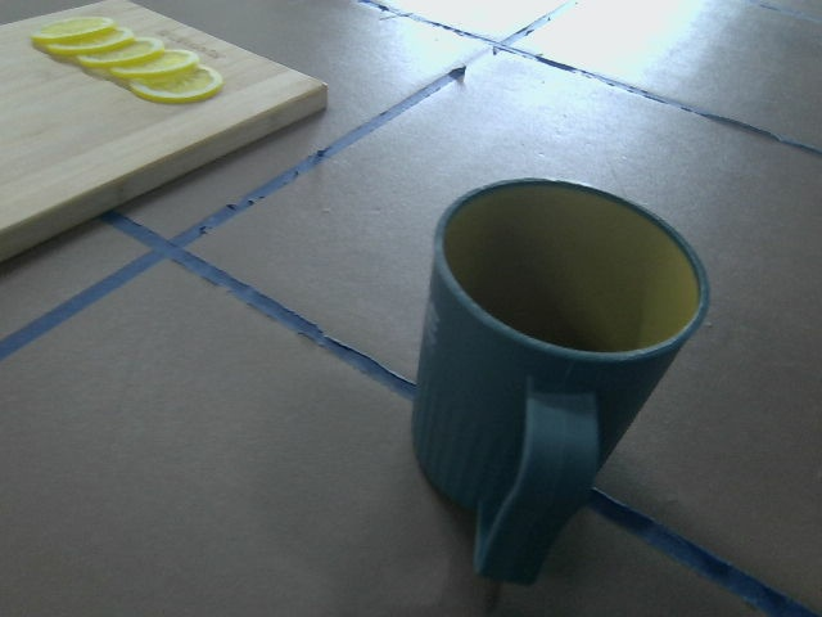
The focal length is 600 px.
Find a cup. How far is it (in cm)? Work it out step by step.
Position in the image: (567, 296)
Edges: (434, 485), (617, 197)
Size in the image = √((617 − 434)² + (485 − 197)²) = 341 px
Actual size ≈ 12.1 cm
Depth = focal length × actual size / size in the image = 600 × 12.1 / 341 = 21.3 cm
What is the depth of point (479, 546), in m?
0.200
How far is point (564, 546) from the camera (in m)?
0.213
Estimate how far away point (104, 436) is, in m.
0.227
